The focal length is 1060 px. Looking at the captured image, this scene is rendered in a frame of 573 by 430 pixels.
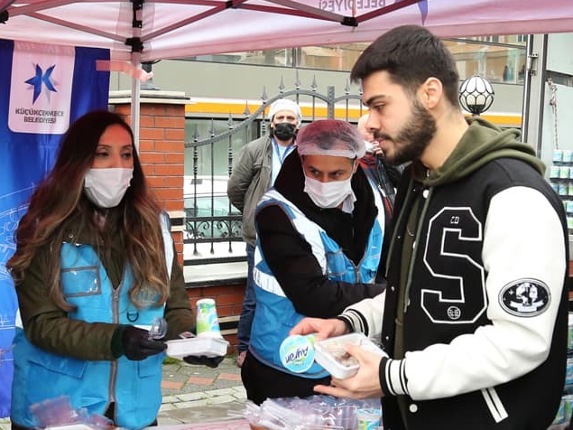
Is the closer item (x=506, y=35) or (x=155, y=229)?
(x=155, y=229)

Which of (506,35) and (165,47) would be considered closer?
(506,35)

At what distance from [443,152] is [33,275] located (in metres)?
1.41

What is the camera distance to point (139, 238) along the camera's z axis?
333 centimetres

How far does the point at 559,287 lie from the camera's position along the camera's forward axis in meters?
2.25

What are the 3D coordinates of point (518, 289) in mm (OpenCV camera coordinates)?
(489, 157, 2194)

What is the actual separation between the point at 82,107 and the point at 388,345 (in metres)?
3.29

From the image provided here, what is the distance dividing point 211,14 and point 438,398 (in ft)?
9.29

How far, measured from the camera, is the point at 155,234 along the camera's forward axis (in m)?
3.37

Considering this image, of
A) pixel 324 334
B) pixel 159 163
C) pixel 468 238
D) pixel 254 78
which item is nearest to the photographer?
pixel 468 238

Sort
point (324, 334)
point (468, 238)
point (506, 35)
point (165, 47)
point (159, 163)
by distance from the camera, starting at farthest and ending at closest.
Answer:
1. point (159, 163)
2. point (165, 47)
3. point (506, 35)
4. point (324, 334)
5. point (468, 238)

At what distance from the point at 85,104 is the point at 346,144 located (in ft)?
7.55

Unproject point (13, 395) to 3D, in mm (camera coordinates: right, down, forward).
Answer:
(-825, 549, 3347)

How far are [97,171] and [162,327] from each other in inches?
20.4

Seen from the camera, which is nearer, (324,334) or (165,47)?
(324,334)

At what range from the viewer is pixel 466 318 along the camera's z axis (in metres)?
2.31

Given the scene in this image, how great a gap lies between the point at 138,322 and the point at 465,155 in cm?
145

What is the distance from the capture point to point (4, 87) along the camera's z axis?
526 centimetres

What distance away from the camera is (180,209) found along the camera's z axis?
8293 mm

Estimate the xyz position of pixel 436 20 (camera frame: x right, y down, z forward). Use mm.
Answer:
(647, -841, 4525)

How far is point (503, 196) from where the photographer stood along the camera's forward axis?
2.24 meters

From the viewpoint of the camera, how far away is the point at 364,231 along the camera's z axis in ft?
12.3

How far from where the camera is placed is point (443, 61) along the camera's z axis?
7.69ft
